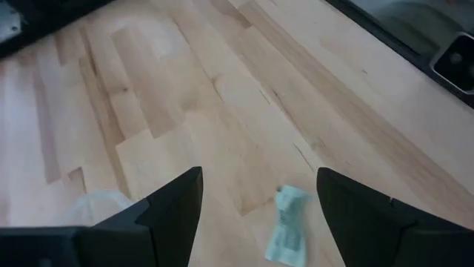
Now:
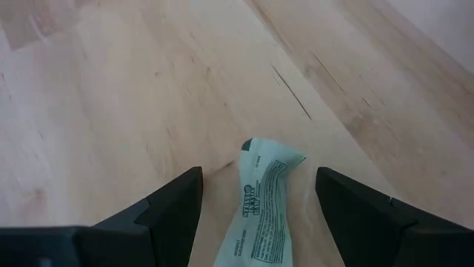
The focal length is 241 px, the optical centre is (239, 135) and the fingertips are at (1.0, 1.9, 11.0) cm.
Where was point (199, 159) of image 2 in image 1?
[255, 196]
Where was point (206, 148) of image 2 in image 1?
[258, 190]
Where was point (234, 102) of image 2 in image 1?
[272, 165]
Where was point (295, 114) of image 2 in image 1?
[306, 171]
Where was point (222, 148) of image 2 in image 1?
[266, 190]
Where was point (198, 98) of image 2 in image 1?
[252, 163]
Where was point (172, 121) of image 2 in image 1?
[239, 176]
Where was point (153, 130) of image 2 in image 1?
[230, 181]
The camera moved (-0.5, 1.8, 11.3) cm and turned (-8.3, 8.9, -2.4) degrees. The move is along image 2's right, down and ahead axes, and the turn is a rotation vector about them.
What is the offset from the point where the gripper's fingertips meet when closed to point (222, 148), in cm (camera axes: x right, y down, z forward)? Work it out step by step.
Same point in image 1: (266, 190)
Lens distortion: small
With the camera's turn undone = (266, 190) rotated by (8.3, -8.9, 2.4) degrees = (227, 154)
Parallax in y = 154 - 148 = 6 px, too small to triangulate
Depth ≈ 12.6 cm
Right of the camera = (x - centre x) * depth / focal length = (222 - 239) * 12.6 / 241 = -0.9 cm
Down from the camera = (y - centre y) * depth / focal length = (148 - 135) * 12.6 / 241 = 0.7 cm
Offset = (right, down, depth) - fingertips = (-0.9, 0.7, 12.6) - (1.0, 1.9, 11.0) = (-1.9, -1.2, 1.6) cm
Between the fingers? no
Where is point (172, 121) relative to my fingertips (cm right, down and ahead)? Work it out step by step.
Same point in image 1: (239, 176)
Lens distortion: small, but the parallax is too slight for a reliable depth
Depth ≈ 12.9 cm
Right of the camera = (x - centre x) * depth / focal length = (172 - 239) * 12.9 / 241 = -3.6 cm
Down from the camera = (y - centre y) * depth / focal length = (121 - 135) * 12.9 / 241 = -0.7 cm
Offset = (right, down, depth) - fingertips = (-3.6, -0.7, 12.9) - (1.0, 1.9, 11.0) = (-4.6, -2.6, 1.9) cm
Between the fingers? no
